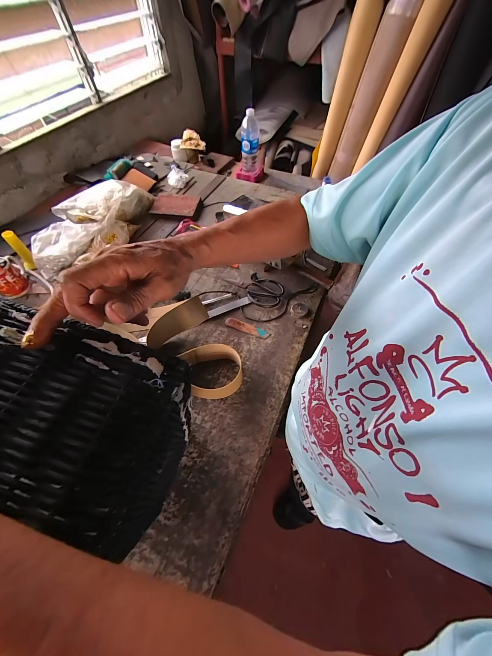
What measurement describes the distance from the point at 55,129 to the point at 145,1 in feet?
2.907

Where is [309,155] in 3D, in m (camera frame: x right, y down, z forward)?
(0.473, -1.293, 1.857)

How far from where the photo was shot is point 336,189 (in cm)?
31.4

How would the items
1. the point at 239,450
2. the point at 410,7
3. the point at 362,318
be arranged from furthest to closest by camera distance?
1. the point at 410,7
2. the point at 239,450
3. the point at 362,318

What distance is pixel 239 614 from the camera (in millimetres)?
137

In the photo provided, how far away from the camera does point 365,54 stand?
4.223 ft

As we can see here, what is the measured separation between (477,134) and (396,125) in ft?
5.315

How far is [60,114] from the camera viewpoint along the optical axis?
1114 millimetres

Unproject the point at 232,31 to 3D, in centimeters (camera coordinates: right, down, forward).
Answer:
(-8.0, -175.0, 146.3)

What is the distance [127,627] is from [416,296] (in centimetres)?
28.6

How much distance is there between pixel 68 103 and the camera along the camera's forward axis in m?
1.126

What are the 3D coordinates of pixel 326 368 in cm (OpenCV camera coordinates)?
(11.1, 5.6, 34.1)

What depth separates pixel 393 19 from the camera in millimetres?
1191

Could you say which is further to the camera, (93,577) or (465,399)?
(465,399)

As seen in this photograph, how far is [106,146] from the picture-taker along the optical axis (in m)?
1.351

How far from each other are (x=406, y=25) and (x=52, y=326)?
198.8 cm

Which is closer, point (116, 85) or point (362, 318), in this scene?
point (362, 318)

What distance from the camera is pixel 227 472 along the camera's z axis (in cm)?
51.7

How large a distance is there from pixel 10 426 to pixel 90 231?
2.893 ft

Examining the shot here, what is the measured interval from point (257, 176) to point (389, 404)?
127.6cm

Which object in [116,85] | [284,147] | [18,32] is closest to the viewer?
[18,32]

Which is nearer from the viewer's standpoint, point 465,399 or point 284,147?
point 465,399

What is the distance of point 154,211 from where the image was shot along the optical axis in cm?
102.5
